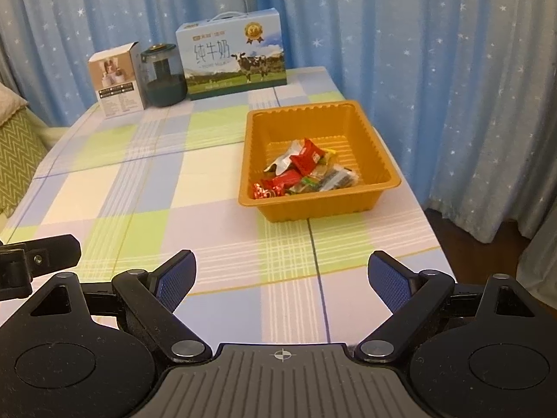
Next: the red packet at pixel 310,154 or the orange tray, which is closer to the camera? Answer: the red packet
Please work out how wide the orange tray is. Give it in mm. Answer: approximately 216 mm
